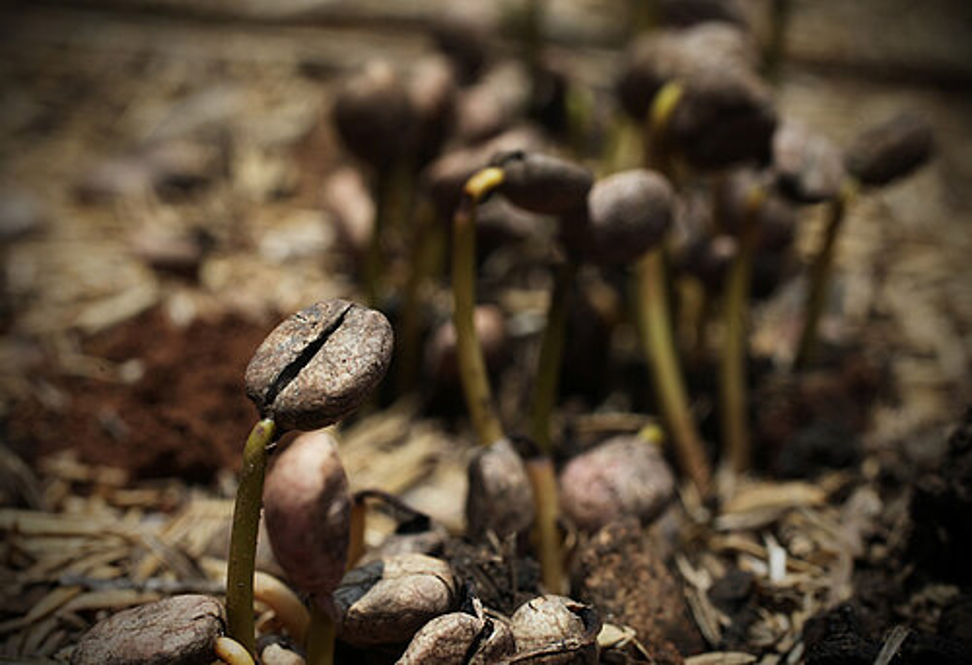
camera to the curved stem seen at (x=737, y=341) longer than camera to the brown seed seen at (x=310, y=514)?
yes
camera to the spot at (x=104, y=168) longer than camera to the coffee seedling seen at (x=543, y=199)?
yes
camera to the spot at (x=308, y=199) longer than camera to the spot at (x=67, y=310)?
yes
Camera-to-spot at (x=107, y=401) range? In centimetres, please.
roughly 14.1 centimetres
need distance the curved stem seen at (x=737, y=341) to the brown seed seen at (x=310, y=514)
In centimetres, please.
roughly 5.8 centimetres
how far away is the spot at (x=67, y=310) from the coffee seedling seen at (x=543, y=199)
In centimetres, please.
roughly 7.3 centimetres
